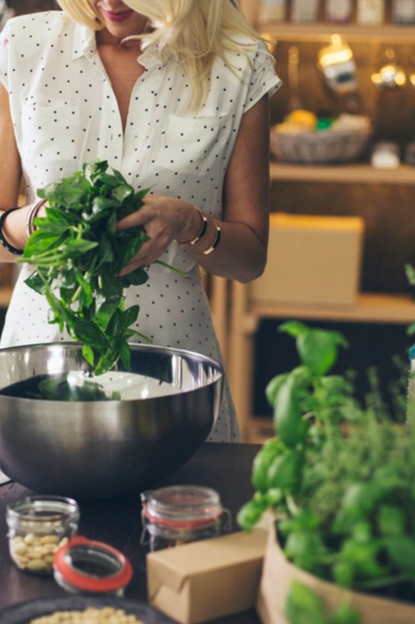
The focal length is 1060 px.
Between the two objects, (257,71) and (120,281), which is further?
(257,71)

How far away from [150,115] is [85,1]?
8.7 inches

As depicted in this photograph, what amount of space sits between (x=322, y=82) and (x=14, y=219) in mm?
2397

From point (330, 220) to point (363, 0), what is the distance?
0.78 meters

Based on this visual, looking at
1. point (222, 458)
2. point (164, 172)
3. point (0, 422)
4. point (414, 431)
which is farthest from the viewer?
point (164, 172)

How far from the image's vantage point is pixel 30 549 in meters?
1.09

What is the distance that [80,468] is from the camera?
119cm

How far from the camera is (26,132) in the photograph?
1.80 meters

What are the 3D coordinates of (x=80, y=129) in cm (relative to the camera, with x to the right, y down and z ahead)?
(-22, -32, 181)

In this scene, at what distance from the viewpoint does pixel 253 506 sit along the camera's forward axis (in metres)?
1.00

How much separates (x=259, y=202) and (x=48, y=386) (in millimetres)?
662

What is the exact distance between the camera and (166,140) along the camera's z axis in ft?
5.95

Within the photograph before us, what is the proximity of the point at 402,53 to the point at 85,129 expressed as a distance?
89.8 inches

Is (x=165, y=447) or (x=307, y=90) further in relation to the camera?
(x=307, y=90)

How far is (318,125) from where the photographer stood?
3609mm

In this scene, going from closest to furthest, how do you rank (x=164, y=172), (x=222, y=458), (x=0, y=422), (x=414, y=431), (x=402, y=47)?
(x=414, y=431), (x=0, y=422), (x=222, y=458), (x=164, y=172), (x=402, y=47)

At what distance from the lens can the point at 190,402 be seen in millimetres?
1233

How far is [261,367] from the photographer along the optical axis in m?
4.14

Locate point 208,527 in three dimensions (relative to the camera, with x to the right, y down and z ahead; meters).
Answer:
(0.00, 0.22, 1.11)

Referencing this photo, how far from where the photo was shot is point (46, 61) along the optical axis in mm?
1824

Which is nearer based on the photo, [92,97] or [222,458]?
[222,458]

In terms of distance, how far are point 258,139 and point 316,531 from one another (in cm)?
107

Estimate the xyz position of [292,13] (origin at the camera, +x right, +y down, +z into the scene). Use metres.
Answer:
(0.29, -1.02, 3.59)
